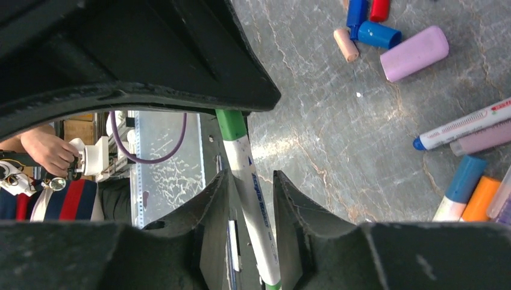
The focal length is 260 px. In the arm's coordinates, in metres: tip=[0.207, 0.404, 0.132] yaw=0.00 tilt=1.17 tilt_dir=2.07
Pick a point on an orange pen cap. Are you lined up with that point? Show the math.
Orange pen cap: pixel (474, 214)
Spot straight below the gripper: (356, 169)
Gap right in the image ≈ 0.083 m
Gap up in the image ≈ -0.025 m
Image right, in the arm's axes = (cos(yaw), sin(yaw)) = (cos(0.00), sin(0.00)) = (1.000, 0.000)
Image up, in the arm's axes = (-sin(yaw), cos(yaw)) = (0.000, 1.000)
Move = gap right × image right + gap up × image up = 0.083 × (1.000, 0.000) + (-0.025) × (0.000, 1.000) = (0.083, -0.025) m
New position = tip + move = (0.207, 0.404) + (0.083, -0.025) = (0.290, 0.379) m
Length of the move = √(0.083² + (-0.025)²) = 0.087 m
Lined up (within 0.02 m)? 0.087 ≥ 0.02, so no
